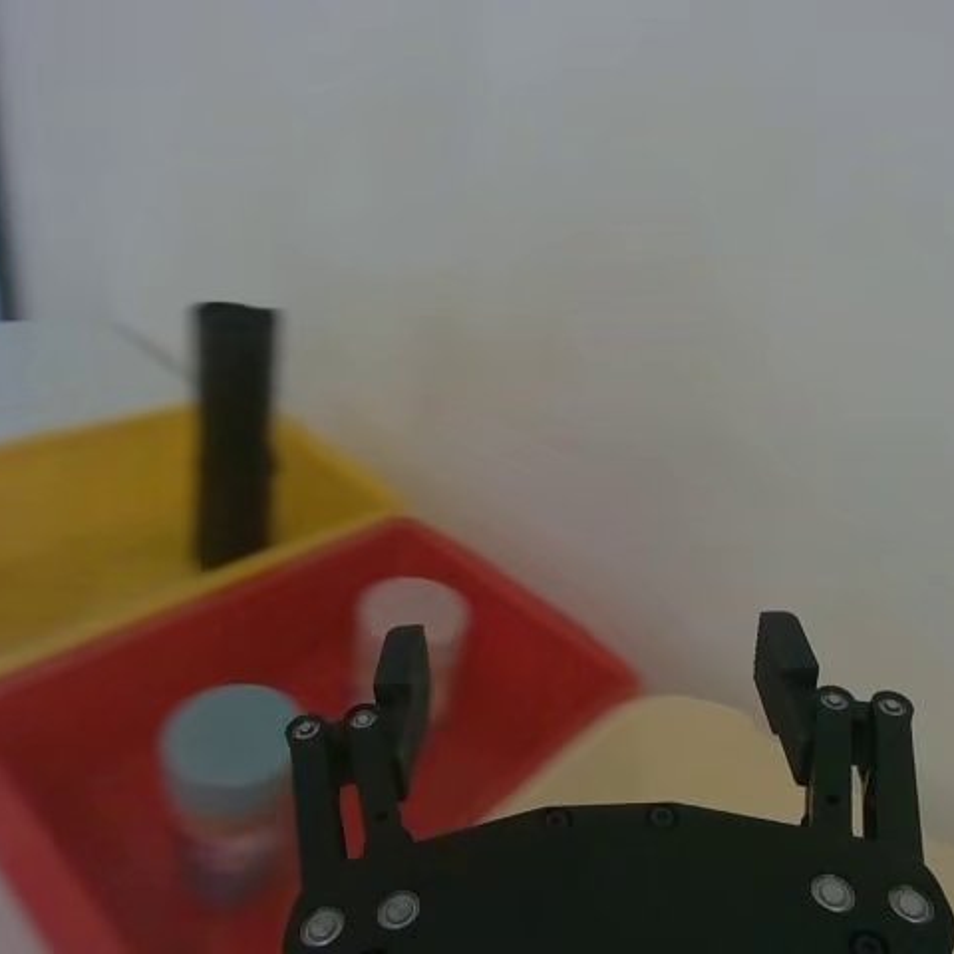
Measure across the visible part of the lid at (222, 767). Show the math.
Actual span: about 4.9 cm
Edges: (215, 818), (234, 684)
Span in the image = sqrt((234 - 215)^2 + (818 - 684)^2) = 135 px
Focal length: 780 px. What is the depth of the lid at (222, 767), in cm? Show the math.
Distance = focal length * actual span / span in the image = 780 * 4.9 / 135 = 28.3 cm
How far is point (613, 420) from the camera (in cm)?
42.8
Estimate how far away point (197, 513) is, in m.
0.46
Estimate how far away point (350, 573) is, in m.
0.43
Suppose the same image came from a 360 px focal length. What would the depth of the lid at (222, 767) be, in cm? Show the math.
Distance = focal length * actual span / span in the image = 360 * 4.9 / 135 = 13.1 cm
